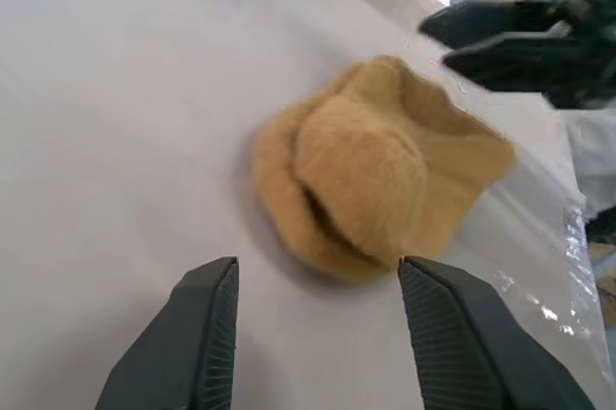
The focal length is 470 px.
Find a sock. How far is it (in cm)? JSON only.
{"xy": [371, 173], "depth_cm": 14.3}
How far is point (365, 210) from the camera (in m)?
0.14
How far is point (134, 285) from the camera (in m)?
0.12
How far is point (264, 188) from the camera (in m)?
0.16
